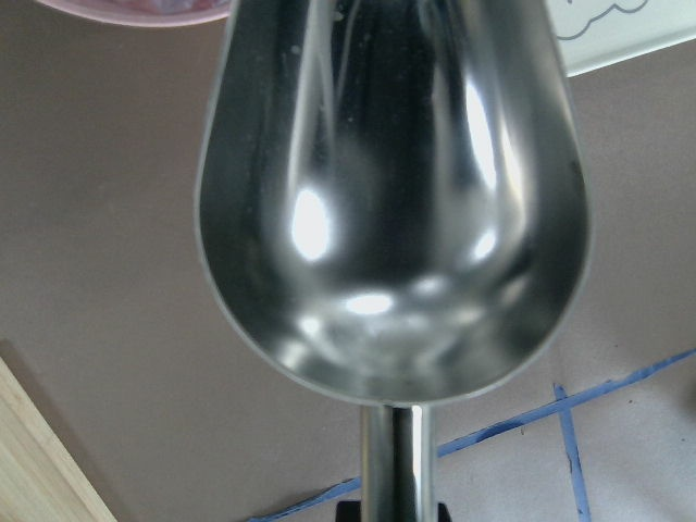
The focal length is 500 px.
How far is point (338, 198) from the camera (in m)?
0.149
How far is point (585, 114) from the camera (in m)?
0.338
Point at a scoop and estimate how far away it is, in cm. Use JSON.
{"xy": [393, 200], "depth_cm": 15.0}
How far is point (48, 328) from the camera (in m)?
0.313
